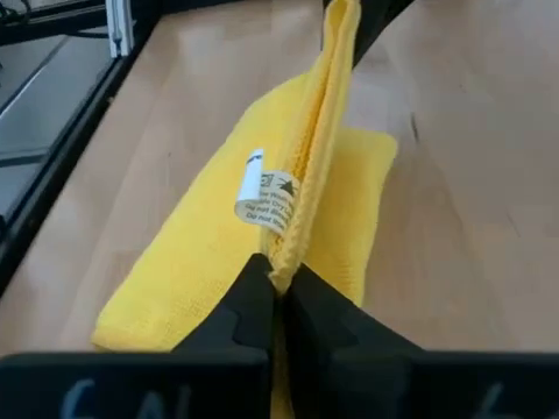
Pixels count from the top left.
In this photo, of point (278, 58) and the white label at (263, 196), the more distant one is point (278, 58).
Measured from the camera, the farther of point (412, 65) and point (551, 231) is point (412, 65).
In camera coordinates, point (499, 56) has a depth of 25.7 cm.
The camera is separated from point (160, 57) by 34.3 cm.
